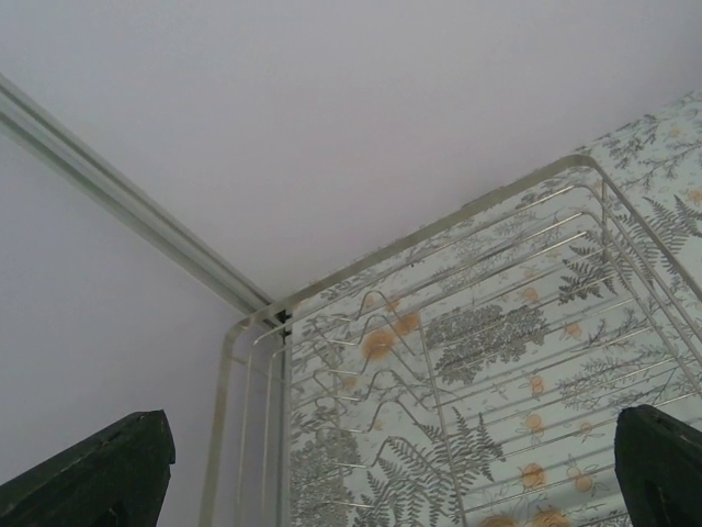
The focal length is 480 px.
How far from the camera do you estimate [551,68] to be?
484mm

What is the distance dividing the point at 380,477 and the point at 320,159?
340 millimetres

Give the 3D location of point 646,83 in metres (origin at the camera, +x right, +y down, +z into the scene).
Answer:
(0.327, -0.199, 0.501)

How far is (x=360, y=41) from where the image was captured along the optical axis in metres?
0.454

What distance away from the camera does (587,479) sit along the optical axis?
1.144 feet

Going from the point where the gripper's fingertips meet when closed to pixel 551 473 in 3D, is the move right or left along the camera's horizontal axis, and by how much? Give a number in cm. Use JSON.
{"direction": "right", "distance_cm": 15.1}

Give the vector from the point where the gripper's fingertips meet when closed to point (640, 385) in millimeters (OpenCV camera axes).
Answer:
(224, 64, 270)

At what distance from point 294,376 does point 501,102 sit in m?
0.398

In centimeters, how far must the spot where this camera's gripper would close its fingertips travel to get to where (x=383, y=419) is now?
40.5

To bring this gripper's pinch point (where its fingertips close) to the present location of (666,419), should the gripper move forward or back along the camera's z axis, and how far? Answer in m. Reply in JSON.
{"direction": "back", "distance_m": 0.017}

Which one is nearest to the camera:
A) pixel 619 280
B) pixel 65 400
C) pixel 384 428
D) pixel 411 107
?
pixel 65 400

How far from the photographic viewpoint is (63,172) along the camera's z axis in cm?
49.2

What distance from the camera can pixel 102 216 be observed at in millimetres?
517

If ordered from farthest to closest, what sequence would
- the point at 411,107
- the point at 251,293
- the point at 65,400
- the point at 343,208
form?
the point at 251,293 → the point at 343,208 → the point at 411,107 → the point at 65,400

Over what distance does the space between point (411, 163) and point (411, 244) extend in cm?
10.8

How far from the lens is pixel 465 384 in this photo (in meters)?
0.452

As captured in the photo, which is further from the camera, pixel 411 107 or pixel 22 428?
pixel 411 107

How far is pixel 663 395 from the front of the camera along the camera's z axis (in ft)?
1.155

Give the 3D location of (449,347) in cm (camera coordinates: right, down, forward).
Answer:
(10.2, 8.7, 48.7)

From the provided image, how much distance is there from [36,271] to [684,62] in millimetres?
672

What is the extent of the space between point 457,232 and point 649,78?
0.269 meters

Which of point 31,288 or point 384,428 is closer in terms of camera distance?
point 31,288

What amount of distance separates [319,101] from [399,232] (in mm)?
210

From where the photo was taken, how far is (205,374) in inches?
21.67

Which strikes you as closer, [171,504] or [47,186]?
[171,504]

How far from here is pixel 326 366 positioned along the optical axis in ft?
1.861

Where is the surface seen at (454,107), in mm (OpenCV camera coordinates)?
(113, -170, 509)
